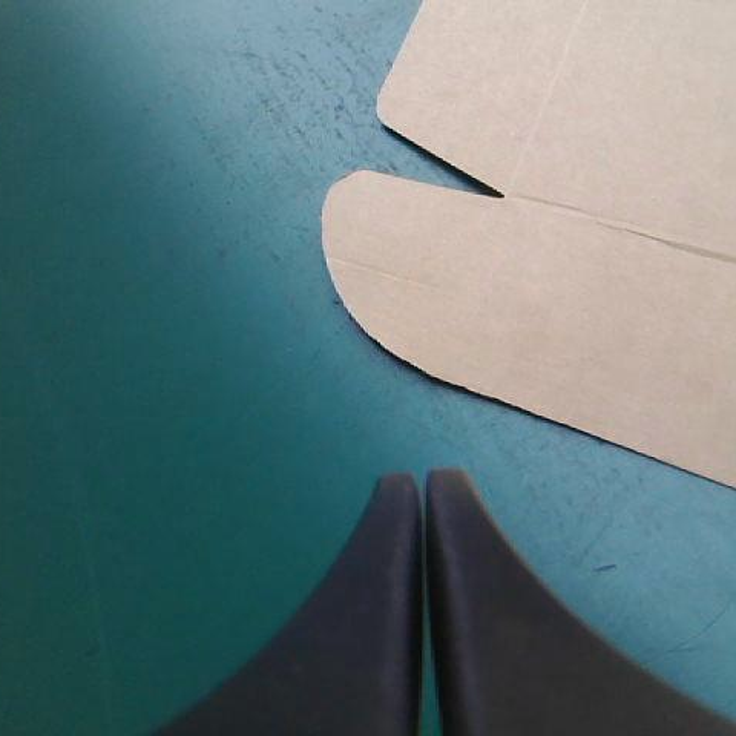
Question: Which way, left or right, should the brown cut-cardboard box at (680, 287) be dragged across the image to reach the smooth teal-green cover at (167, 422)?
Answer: left

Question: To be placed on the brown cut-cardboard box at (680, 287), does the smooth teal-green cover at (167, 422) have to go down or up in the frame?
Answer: up

